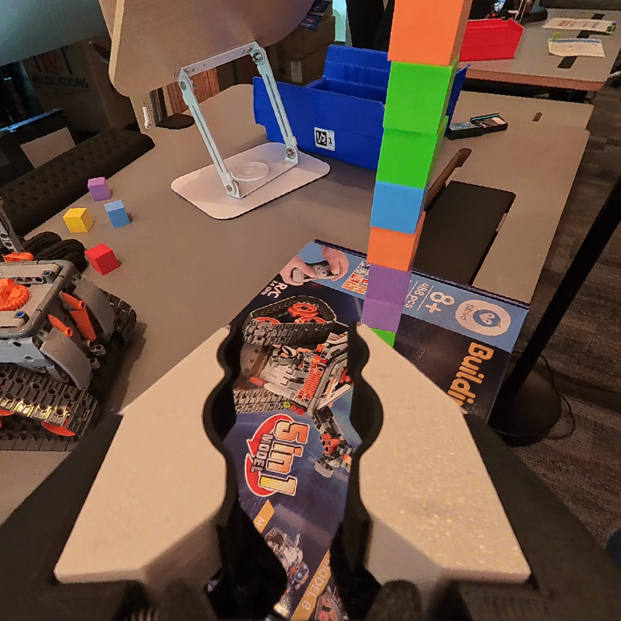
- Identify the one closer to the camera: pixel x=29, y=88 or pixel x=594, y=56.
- pixel x=594, y=56
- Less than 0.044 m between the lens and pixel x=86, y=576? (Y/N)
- N
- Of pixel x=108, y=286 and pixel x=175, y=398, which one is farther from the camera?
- pixel x=108, y=286
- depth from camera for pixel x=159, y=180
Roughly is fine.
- 0.71 m
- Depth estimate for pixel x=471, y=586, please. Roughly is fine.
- 0.06 m
